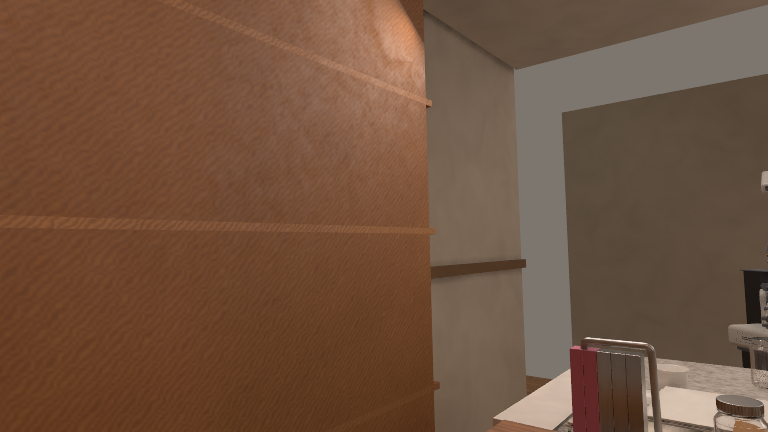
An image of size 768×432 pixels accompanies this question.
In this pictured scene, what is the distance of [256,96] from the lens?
1.490 m

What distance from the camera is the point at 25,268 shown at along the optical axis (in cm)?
100.6

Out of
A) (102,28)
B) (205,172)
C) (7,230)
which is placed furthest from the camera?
(205,172)

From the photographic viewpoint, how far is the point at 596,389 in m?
1.091

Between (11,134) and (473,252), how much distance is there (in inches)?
111.33

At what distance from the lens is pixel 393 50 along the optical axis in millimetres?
2062

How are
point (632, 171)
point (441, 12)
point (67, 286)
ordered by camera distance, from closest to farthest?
point (67, 286), point (441, 12), point (632, 171)

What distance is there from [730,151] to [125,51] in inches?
217.58

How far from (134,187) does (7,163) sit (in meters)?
0.256

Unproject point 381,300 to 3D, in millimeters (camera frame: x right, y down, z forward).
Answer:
(-10, 333, 1904)

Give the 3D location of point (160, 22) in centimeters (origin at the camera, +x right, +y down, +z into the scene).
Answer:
(-58.5, -50.7, 126.4)

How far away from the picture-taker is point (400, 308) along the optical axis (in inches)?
78.61

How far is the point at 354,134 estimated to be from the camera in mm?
1835

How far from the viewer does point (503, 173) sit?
387.8 cm

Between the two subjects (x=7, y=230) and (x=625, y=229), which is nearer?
(x=7, y=230)

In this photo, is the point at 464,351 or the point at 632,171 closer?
the point at 464,351

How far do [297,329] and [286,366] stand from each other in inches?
4.65

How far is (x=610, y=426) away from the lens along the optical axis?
1070mm

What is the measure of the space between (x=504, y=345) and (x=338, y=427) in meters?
2.320

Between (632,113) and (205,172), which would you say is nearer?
(205,172)

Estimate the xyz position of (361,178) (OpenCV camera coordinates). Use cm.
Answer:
(-8.6, -14.4, 185.2)

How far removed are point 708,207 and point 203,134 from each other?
527.3 cm

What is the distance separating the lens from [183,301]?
1269 mm
